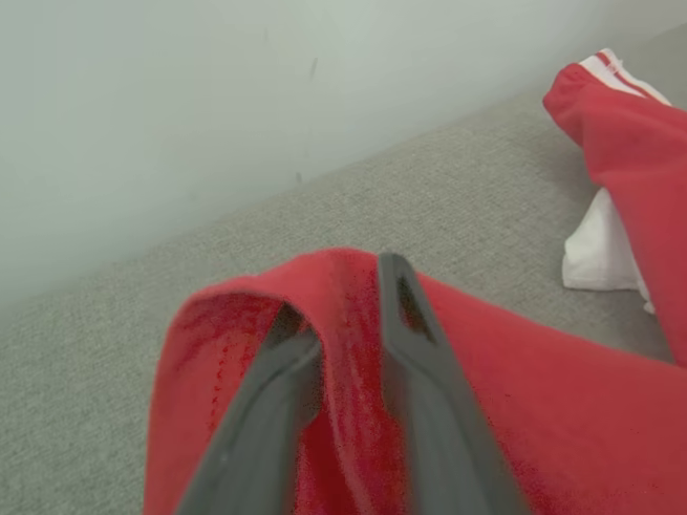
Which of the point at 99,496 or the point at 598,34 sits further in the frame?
the point at 598,34

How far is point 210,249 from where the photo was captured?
0.836ft

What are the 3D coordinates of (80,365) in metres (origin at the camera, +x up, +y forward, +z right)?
(-0.043, 0.199, -0.104)

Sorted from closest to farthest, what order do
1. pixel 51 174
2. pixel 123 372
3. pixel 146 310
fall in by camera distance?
pixel 123 372, pixel 146 310, pixel 51 174

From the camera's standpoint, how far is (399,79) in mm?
448

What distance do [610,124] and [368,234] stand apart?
128 mm

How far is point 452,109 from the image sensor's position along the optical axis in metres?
0.497

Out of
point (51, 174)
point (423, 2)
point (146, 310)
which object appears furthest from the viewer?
point (423, 2)

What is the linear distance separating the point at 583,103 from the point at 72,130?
12.47 inches

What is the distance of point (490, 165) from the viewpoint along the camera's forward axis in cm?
29.6

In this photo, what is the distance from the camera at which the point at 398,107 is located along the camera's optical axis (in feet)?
1.522

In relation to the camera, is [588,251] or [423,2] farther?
[423,2]

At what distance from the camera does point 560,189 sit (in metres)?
0.269

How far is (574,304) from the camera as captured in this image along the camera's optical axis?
8.03 inches

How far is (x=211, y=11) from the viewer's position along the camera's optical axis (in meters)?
0.342

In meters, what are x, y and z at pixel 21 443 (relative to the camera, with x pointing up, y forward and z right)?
(-0.064, 0.172, -0.111)

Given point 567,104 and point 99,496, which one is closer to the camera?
point 99,496

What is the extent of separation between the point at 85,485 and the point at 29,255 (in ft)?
0.875

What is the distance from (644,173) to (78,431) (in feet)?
0.815

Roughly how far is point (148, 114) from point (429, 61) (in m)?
0.247

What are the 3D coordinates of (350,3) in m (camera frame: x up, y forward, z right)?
(0.196, 0.388, 0.006)

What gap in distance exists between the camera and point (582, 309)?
20.2cm

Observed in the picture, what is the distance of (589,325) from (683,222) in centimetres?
5.4
